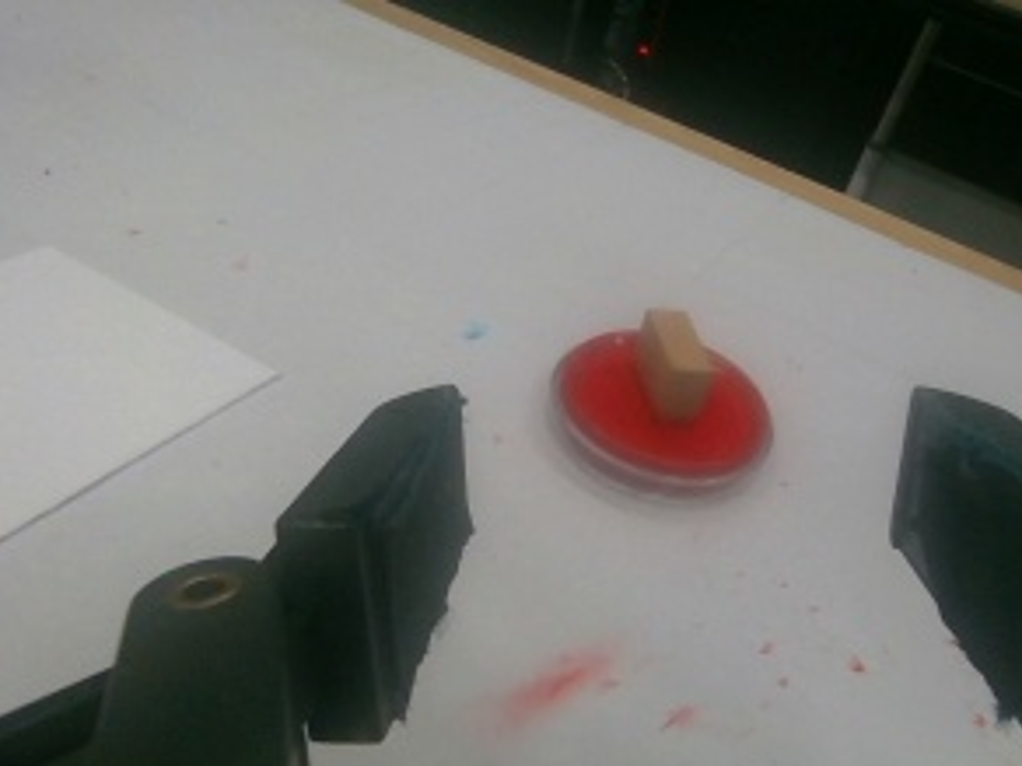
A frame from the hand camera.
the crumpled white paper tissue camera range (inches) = not in the image
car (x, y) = can't see any car
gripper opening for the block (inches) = 1
